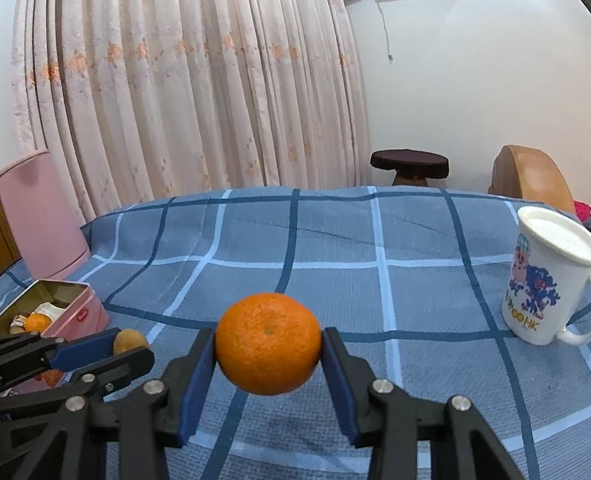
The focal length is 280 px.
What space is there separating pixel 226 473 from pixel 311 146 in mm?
1911

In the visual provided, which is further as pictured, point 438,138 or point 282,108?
point 438,138

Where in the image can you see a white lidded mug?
[552,282]

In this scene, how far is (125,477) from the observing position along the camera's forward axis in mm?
33

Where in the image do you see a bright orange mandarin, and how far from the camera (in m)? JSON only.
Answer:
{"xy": [268, 343], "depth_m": 0.096}

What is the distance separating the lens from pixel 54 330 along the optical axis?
16.5 cm

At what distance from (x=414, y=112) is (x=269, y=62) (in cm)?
135.3

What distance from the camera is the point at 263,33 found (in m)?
1.281

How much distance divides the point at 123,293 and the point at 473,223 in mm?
440

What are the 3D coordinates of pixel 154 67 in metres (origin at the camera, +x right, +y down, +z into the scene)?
(-0.604, -0.811, 0.942)

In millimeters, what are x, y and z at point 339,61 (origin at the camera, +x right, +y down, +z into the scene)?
(397, -1458, 1864)

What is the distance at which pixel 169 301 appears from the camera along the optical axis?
0.869ft

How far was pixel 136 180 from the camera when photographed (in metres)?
0.978

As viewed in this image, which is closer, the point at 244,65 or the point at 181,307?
the point at 181,307

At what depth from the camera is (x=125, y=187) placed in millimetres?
981

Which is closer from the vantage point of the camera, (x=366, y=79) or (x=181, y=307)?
(x=181, y=307)

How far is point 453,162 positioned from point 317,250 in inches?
90.00

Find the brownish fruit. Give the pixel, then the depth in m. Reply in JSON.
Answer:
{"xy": [130, 340], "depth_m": 0.137}

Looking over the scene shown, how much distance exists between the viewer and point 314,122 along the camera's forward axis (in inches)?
72.57

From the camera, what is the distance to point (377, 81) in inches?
82.43
